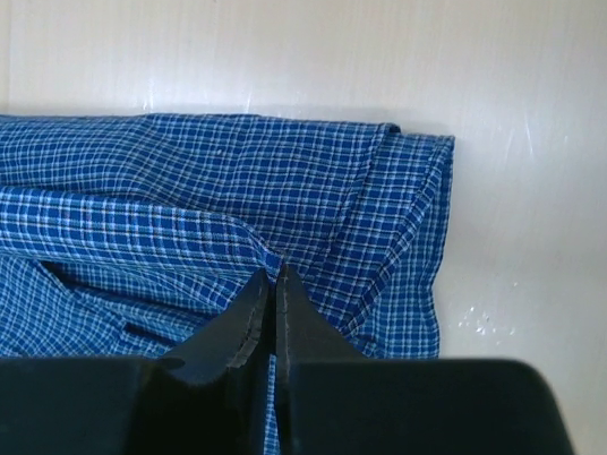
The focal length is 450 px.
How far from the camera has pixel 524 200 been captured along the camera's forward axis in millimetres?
226

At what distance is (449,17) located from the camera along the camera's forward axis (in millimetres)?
219

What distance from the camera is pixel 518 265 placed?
0.761 ft

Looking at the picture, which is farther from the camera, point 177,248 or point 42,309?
point 42,309

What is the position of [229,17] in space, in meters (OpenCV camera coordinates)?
(-0.040, -0.113, 0.238)

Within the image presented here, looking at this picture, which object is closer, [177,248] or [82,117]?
[177,248]

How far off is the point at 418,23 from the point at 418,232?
0.10 m

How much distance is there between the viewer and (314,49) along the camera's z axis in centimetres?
23.3

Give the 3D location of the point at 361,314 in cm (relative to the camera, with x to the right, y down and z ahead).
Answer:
(2.9, 4.3, 22.4)

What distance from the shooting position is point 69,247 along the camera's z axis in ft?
0.67

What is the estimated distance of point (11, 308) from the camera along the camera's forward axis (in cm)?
27.1

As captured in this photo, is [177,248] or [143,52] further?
[143,52]

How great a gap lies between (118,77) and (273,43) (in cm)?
9.4

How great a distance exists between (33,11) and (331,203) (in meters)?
0.21

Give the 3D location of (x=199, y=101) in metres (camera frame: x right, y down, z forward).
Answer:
(-0.058, -0.071, 0.248)

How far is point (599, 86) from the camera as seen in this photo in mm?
212

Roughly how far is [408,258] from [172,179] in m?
0.13

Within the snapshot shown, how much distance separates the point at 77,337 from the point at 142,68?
16.4 centimetres

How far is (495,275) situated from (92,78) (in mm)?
252

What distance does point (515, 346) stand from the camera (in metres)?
0.24

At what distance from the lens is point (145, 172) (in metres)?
0.23
